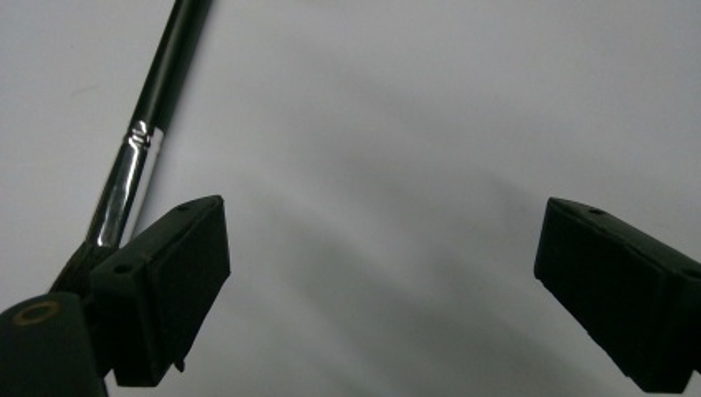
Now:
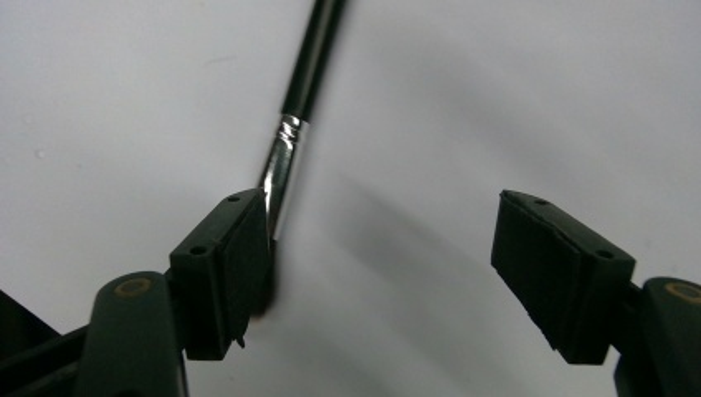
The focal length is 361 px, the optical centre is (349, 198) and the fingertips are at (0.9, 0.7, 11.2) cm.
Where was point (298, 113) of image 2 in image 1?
[148, 118]
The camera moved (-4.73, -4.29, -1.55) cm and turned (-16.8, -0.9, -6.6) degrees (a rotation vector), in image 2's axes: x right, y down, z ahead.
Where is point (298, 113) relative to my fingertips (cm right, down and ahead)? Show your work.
In image 1: (148, 118)
Lens distortion: small
With the camera's turn undone = (148, 118) rotated by (16.8, 0.9, 6.6) degrees = (148, -30)
Parallax in x = 148 - 298 = -150 px
Pixels from centre = 148 - 349 = -201 px
Depth = (focal length * move right - pixels from centre * move ahead) / parallax = (361 * (-4.73) - (-201) * (-1.55)) / (-150) = (-1707.53 - 311.55) / (-150) = -2019.08 / (-150) = 13.5 cm
Right of the camera = (x - centre x) * depth / focal length = (298 - 349) * 13.5 / 361 = -1.9 cm
Down from the camera = (y - centre y) * depth / focal length = (113 - 198) * 13.5 / 361 = -3.2 cm
From the fingertips = (right, down, depth) - fingertips = (-1.9, -3.2, 13.5) - (0.9, 0.7, 11.2) = (-2.8, -3.9, 2.3) cm
Between the fingers? no
